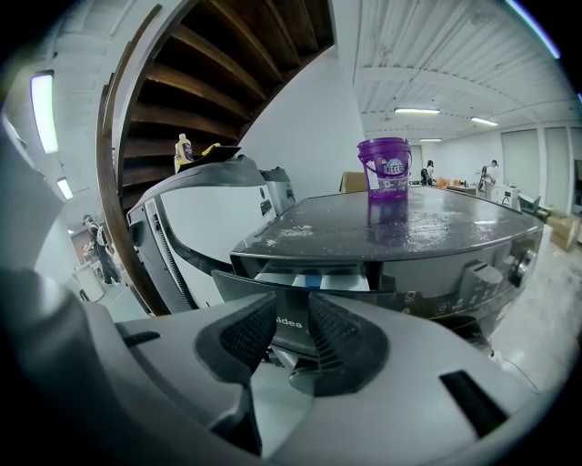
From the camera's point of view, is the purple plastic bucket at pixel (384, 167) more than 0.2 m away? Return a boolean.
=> true
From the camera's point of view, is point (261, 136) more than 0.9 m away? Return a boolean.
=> true
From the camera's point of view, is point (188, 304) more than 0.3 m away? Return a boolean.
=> true
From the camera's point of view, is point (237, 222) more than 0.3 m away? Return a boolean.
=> true
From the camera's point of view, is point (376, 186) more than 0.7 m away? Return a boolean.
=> false
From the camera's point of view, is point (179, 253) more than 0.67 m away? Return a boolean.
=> false
